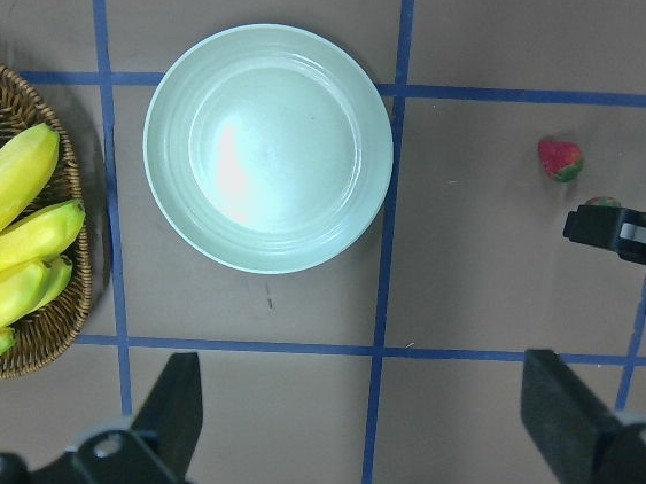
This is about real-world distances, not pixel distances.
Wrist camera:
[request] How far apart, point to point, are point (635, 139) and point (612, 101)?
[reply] 3.9 centimeters
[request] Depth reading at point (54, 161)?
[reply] 40.2 centimeters
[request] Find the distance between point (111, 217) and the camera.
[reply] 46.5 centimeters
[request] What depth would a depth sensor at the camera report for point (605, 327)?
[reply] 49.7 centimeters
